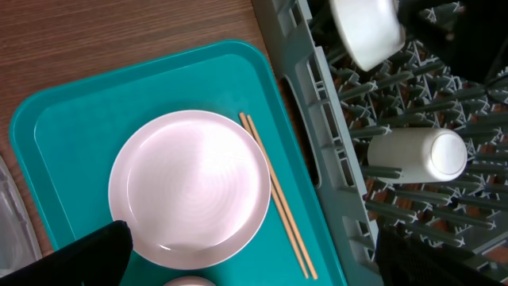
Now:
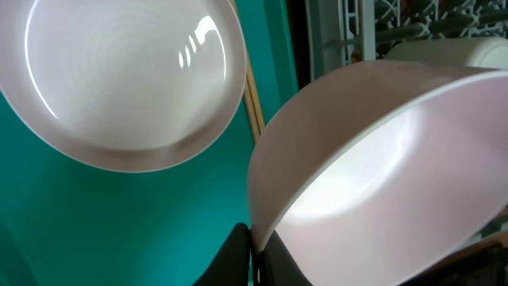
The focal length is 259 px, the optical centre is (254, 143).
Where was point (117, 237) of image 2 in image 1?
out of view
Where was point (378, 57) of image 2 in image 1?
[365, 144]
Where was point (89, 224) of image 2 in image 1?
out of view
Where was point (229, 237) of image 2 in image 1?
on the gripper
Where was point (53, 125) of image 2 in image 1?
[141, 231]
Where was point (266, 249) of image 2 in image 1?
on the gripper
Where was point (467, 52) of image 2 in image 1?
[421, 141]
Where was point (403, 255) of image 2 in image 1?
out of view
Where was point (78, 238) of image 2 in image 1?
out of view
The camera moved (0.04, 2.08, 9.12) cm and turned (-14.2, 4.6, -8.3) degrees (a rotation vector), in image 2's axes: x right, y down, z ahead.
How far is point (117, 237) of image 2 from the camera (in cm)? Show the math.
Same point in image 1: out of view, so can't triangulate
Estimated depth ≈ 25.7 cm
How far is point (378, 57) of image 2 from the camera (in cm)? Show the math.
Same point in image 1: (365, 144)
Lens distortion: small
With the camera's turn undone = (365, 144) rotated by (14.2, -4.6, 8.3) degrees = (347, 94)
Shift in y = 94 − 57 = 37 px
Pixels from centre = 94 − 143 = -49 px
Depth = (focal length × move down − pixels from centre × move ahead) ÷ shift = (259 × 2.08 − (-49) × 9.12) ÷ 37 = (538.72 − (-446.88)) ÷ 37 = 985.6 ÷ 37 = 26.6 cm
